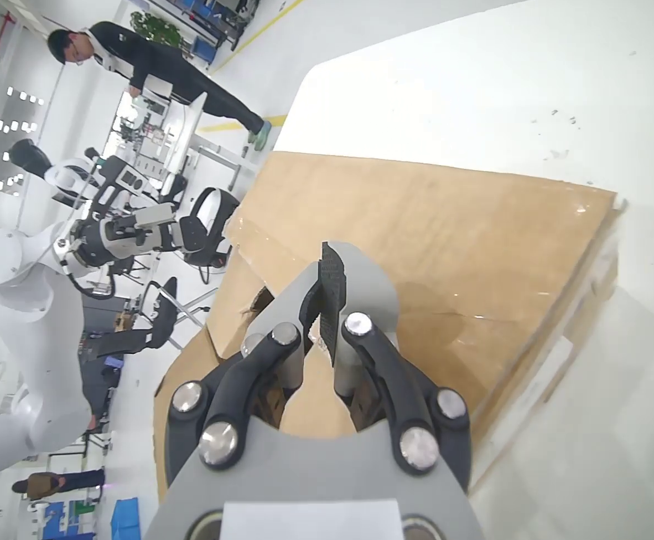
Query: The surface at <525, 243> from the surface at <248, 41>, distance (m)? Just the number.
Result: 5.03
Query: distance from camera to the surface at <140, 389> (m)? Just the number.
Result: 3.50
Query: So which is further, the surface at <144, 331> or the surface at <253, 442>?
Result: surface at <144, 331>
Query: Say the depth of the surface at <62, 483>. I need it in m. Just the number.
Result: 3.55
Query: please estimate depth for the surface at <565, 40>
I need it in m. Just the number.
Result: 0.23
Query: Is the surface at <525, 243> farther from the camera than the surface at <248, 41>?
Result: no
